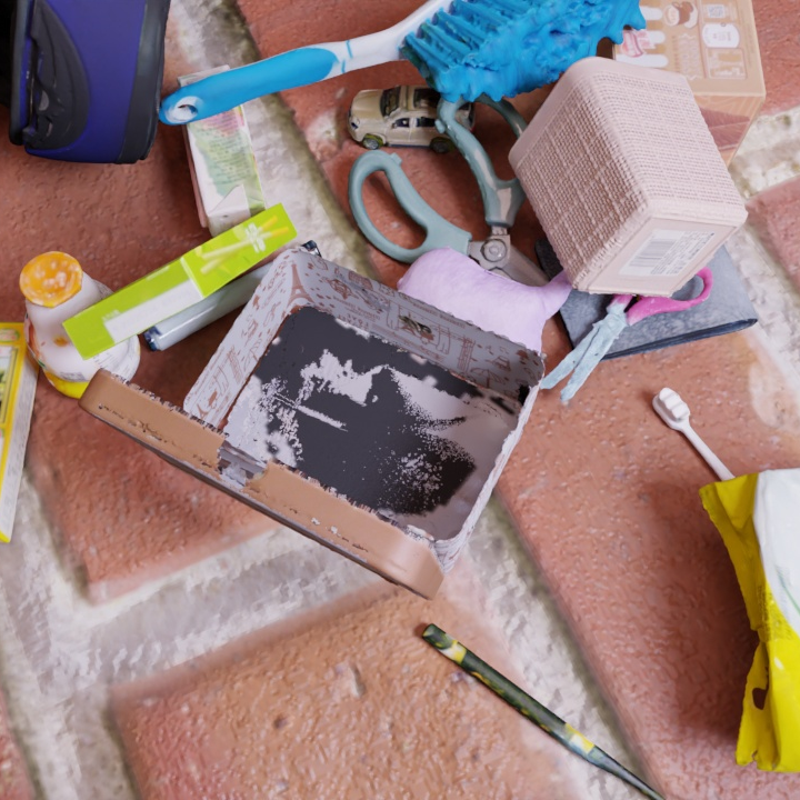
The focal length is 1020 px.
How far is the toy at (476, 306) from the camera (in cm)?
64.5
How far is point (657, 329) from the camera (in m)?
0.66
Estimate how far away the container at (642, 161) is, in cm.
60.6
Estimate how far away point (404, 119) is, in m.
0.70
